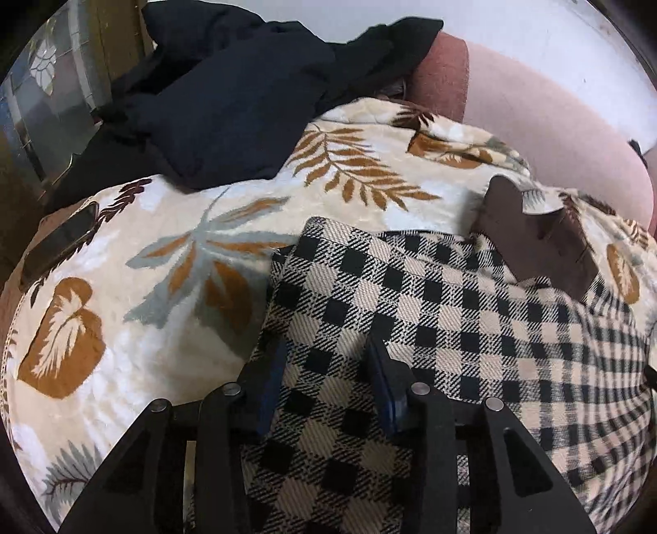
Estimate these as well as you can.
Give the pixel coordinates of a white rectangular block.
not in frame
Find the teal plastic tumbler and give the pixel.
teal plastic tumbler not found
In this image, is the beige-and-black checked garment at (431, 296) over 7 in away from the camera?
no
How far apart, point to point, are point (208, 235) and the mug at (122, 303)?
not visible
Is point (368, 391) set back farther from the camera than the leaf-print blanket at (164, 255)?
no
